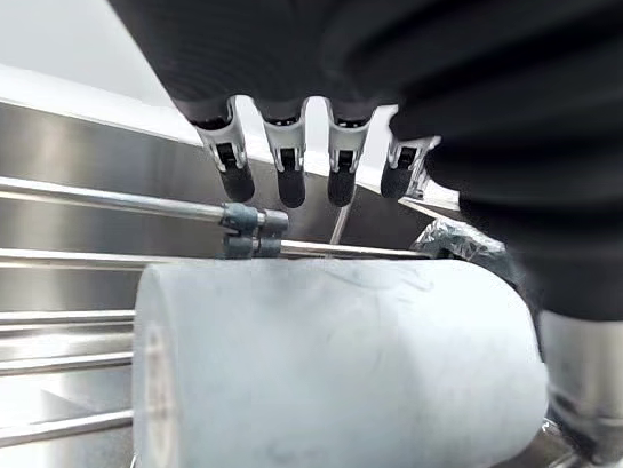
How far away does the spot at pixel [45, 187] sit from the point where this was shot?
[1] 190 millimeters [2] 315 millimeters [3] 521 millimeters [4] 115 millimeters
[1] 190 millimeters
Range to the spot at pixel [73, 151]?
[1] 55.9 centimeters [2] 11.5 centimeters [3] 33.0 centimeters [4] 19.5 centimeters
[3] 33.0 centimeters
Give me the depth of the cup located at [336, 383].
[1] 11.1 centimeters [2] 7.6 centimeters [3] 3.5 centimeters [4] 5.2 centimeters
[2] 7.6 centimeters
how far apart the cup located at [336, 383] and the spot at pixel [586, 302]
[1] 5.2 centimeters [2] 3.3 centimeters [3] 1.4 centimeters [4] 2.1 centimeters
[1] 5.2 centimeters
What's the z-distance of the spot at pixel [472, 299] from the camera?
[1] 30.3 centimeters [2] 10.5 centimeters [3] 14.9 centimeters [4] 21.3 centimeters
[2] 10.5 centimeters
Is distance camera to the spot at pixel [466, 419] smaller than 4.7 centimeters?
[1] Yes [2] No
[2] No
